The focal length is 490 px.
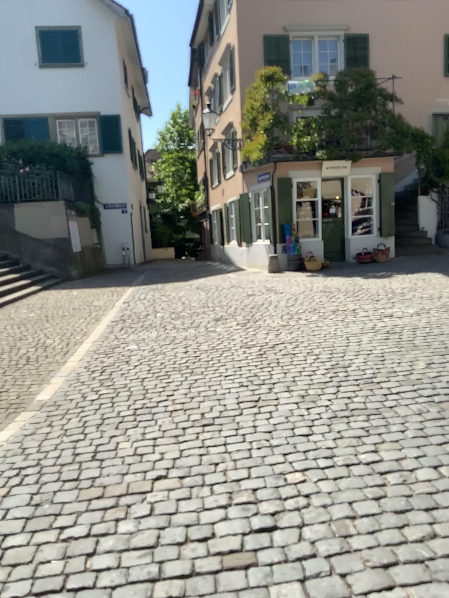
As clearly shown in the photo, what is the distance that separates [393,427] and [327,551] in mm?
1431

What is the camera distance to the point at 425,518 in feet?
7.92

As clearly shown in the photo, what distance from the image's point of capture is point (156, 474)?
3092 mm

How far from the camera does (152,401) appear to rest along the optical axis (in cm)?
437

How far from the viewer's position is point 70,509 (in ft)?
9.16

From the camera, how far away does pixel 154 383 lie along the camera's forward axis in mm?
4816

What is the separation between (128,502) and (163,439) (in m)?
0.80

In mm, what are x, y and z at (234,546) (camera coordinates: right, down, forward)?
(40, 1190, 2338)

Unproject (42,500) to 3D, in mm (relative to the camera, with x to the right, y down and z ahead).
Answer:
(-1097, 1214, 2936)

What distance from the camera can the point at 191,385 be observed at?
4.69m

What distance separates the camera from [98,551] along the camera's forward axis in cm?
240

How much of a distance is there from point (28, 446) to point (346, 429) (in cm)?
237

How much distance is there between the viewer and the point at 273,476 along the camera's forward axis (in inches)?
116

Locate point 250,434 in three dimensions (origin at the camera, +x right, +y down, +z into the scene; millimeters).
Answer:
(180, 999, 3566)

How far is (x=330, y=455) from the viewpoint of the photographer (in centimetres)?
315

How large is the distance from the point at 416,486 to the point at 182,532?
1299 millimetres
